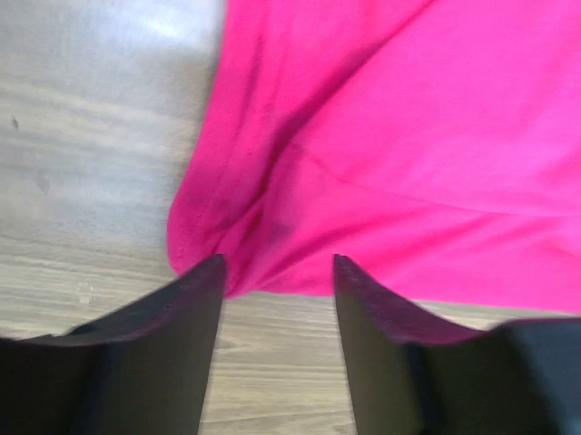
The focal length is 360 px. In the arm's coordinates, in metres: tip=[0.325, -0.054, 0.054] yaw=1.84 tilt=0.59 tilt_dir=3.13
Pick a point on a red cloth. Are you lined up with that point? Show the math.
Red cloth: at (396, 135)
Going straight down, the gripper lands at: (270, 237)
Error right in the picture ≈ 0.061 m
Error up in the picture ≈ 0.048 m
Picture right, in the arm's axes = (cos(yaw), sin(yaw)) = (cos(1.84), sin(1.84)) = (-0.266, 0.964)
Picture up, in the arm's axes = (-sin(yaw), cos(yaw)) = (-0.964, -0.266)
Move = error right × picture right + error up × picture up = 0.061 × (-0.266, 0.964) + 0.048 × (-0.964, -0.266) = (-0.062, 0.046) m
Target = tip + move = (0.325, -0.054) + (-0.062, 0.046) = (0.263, -0.008) m
Length of the move = √((-0.062)² + 0.046²) = 0.077 m
Lined up (within 0.02 m)? 0.077 ≥ 0.02, so no
